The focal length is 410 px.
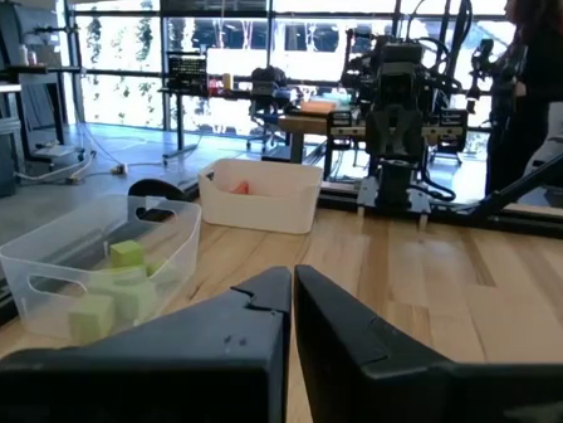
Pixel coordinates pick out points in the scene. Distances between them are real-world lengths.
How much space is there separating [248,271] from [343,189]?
381 mm

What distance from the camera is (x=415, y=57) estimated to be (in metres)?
0.585

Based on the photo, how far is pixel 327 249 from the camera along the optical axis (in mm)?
597

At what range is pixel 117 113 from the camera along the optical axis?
14.911 feet

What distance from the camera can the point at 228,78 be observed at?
164.12 inches

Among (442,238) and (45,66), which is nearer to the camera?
(442,238)

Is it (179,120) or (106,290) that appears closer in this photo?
(106,290)

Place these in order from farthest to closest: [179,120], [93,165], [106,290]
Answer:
[179,120]
[93,165]
[106,290]

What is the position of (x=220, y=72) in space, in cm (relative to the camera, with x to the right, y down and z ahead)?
(-64.6, -145.6, 424.0)

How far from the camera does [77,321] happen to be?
0.352 metres

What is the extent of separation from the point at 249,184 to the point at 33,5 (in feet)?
14.020

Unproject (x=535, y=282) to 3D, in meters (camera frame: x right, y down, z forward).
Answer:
(0.326, 0.091, 0.542)

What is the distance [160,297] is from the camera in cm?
40.4

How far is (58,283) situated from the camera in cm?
34.8

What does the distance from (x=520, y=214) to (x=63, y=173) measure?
12.817ft

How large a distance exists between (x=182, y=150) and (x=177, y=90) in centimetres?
61.6

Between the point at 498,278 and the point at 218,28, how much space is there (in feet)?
13.761

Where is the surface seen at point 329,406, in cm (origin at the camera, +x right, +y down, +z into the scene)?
(0.8, 3.4, 7.1)

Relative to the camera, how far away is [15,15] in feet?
11.521

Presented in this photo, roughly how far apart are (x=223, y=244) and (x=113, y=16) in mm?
4528

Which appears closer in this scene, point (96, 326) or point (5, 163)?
point (96, 326)

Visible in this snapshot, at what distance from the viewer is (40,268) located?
33.2 cm

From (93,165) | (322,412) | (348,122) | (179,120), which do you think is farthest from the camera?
(179,120)
